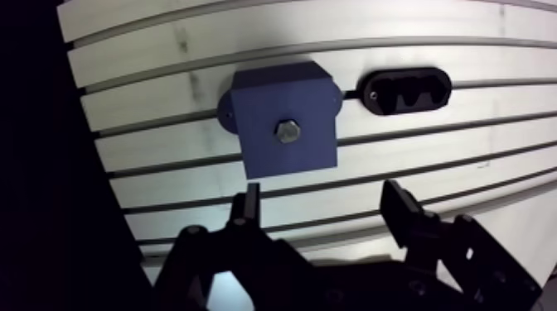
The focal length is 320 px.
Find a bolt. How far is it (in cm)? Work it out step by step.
Pixel: (287, 133)
Opposite edges: (275, 131), (300, 131)
Apparent size = 300 - 275 = 25 px
Physical size ≈ 1.9 cm
Distance from the camera = focal length · physical size / apparent size = 320 · 1.9 / 25 = 24.3 cm
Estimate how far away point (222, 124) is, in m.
0.296
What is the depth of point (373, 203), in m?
0.361
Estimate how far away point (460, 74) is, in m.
0.292
